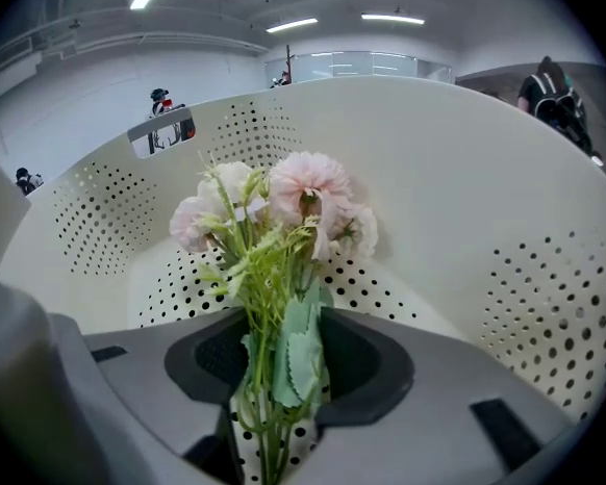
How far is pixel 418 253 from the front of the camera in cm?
10.1

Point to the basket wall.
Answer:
(460, 178)

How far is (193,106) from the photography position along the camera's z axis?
0.353 feet

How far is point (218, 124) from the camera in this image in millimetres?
134

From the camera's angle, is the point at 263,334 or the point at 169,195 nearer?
the point at 263,334

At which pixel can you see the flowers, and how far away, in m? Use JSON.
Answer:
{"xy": [284, 209], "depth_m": 0.093}

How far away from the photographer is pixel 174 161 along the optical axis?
0.13 m

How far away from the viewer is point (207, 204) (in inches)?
3.54

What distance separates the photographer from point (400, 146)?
0.08 metres

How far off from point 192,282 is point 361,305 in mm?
153

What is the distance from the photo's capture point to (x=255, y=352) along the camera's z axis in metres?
0.09

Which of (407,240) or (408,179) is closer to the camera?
(408,179)

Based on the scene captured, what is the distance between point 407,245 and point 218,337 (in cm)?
13.0

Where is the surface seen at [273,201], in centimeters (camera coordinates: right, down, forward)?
(-1.8, -2.5, 9.1)

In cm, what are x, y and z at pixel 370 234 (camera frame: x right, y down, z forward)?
(4.6, -0.5, 10.4)

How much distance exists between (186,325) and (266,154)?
0.19 meters

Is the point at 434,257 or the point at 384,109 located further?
the point at 434,257

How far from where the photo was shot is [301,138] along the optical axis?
0.430ft

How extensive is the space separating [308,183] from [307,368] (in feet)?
0.37
